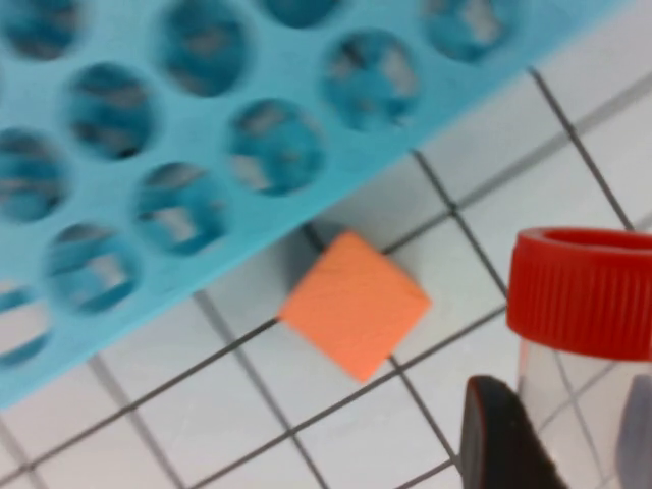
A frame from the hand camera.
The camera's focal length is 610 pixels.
Operator: how far away is the rack seen at <194, 128> from the orange cube seen at <356, 305>
In cm, please. No need to be exact.
Robot: 7 centimeters.
Operator: Wider than 2 centimeters? I mean the orange cube seen at <356, 305>.
Robot: Yes.
Operator: Which of the two, the rack seen at <194, 128> or the ribbed red cap seen at <581, 296>, is further from the camera?
Robot: The rack.
